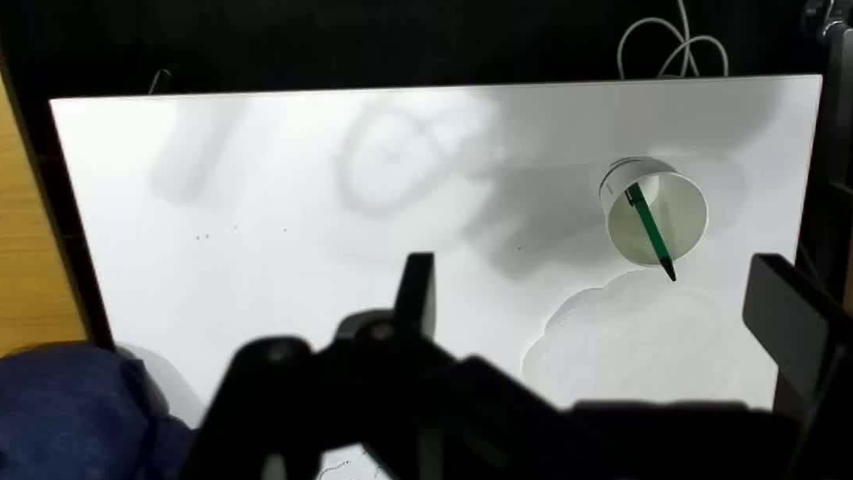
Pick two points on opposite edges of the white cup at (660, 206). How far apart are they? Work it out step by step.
True span ≈ 8.8 cm
Endpoints: (606, 220), (704, 196)
Span in pixels = √((704 - 606)² + (220 - 196)²) = 101 px
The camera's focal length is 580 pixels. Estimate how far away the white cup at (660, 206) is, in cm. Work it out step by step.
Distance from the camera = focal length × true span / span in pixels = 580 × 8.8 / 101 = 50.5 cm
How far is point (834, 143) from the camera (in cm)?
120.4
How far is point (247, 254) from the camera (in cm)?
61.3
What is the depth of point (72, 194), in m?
0.60
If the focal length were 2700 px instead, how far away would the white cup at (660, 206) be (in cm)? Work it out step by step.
Distance from the camera = focal length × true span / span in pixels = 2700 × 8.8 / 101 = 235.2 cm
